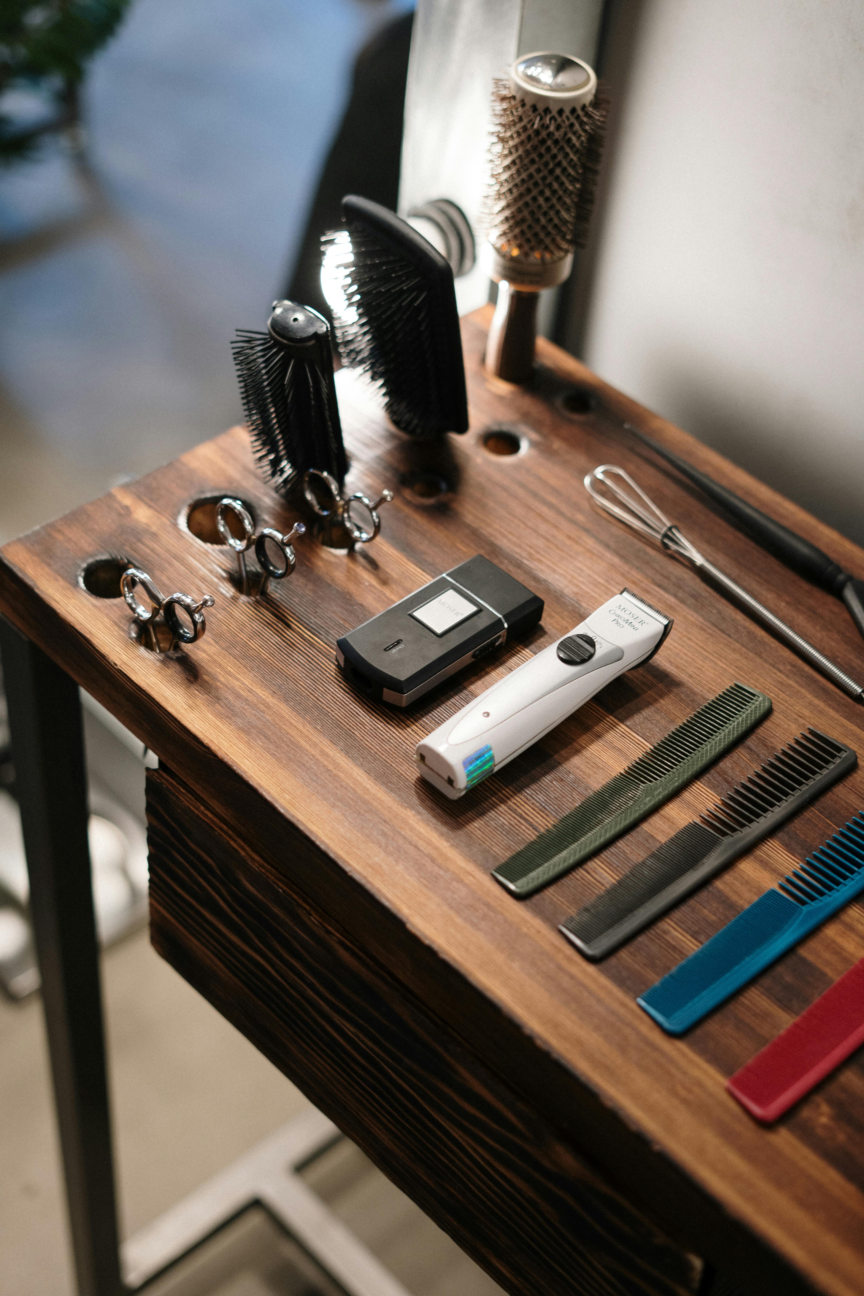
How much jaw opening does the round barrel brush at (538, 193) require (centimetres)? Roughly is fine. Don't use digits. six centimetres
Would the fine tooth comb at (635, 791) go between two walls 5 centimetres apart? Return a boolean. true
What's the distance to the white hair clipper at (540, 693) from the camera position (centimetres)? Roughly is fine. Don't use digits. eighty-five centimetres
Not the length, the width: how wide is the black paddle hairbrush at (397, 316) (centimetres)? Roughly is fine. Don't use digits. seven centimetres
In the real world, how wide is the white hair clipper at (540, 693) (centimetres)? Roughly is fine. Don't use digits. three centimetres
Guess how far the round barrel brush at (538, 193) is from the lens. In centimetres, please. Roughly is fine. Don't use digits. ninety-five centimetres
